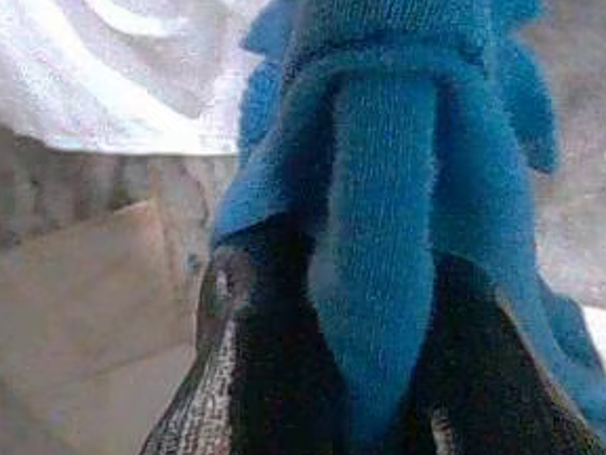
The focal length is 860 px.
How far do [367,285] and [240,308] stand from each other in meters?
0.01

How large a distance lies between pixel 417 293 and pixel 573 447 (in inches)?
0.64

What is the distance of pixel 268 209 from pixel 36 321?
943mm

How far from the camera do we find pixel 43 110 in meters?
0.96

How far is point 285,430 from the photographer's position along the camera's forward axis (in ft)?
0.20

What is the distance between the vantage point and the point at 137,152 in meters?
1.04

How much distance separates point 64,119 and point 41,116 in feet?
0.10

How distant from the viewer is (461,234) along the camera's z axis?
3.13 inches

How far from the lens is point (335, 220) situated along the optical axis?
7.0 centimetres

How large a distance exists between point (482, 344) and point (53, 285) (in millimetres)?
970

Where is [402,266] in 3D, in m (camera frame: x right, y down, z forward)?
(0.008, 0.003, 0.067)

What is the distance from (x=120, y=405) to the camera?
89.7cm

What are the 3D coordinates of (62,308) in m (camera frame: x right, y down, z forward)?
(-0.280, 0.094, 0.969)

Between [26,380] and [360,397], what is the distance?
0.94m

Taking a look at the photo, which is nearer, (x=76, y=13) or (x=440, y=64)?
(x=440, y=64)

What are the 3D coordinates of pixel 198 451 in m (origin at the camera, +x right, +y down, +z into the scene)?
(-0.008, 0.016, 0.060)

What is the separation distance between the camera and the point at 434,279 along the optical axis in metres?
0.08

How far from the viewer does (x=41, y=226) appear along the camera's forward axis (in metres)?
1.03

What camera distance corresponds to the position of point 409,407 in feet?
0.22

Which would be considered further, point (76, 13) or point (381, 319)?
point (76, 13)
